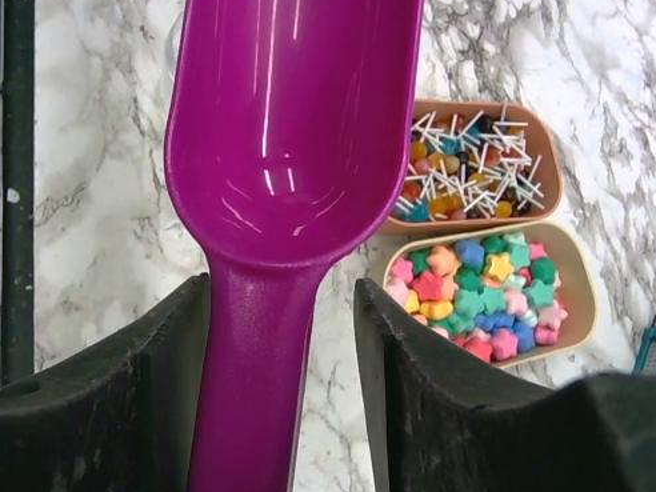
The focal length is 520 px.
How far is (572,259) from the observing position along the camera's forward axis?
442 mm

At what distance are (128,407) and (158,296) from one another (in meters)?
0.279

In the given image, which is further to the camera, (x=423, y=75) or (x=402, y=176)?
(x=423, y=75)

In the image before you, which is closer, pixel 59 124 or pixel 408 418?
pixel 408 418

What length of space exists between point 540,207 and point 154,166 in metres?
0.313

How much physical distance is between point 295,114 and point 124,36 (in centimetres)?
29.8

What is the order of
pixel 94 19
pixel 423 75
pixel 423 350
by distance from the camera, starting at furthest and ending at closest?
pixel 423 75 → pixel 94 19 → pixel 423 350

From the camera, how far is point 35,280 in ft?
1.049

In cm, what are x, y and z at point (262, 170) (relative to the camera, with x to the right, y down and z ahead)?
(-1.8, -2.0, 13.8)

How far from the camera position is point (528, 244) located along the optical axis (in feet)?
1.480

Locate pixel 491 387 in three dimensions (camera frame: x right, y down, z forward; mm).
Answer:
(23, 20, 74)

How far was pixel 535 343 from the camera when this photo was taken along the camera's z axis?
17.07 inches

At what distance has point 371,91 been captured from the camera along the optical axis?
0.447 feet

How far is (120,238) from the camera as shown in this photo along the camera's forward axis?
34.5 centimetres

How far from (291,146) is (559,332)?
14.61 inches

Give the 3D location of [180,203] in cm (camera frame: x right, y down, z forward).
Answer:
(-3.4, -1.0, 11.7)

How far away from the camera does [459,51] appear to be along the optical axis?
0.494 m

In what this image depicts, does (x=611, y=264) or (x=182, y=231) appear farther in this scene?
(x=611, y=264)

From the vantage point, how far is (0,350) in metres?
0.306

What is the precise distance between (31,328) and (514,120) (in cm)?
40.6

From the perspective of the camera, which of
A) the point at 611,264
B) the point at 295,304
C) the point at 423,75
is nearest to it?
the point at 295,304

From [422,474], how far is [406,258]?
0.342 metres

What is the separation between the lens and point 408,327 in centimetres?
10.5
